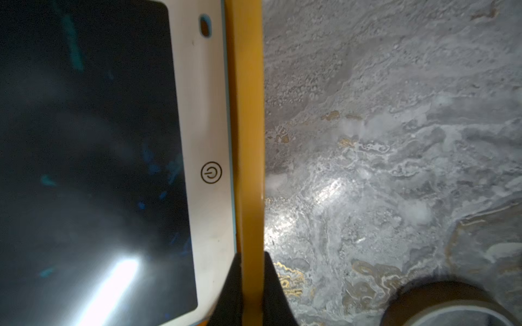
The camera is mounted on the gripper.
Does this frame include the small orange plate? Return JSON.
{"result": false}
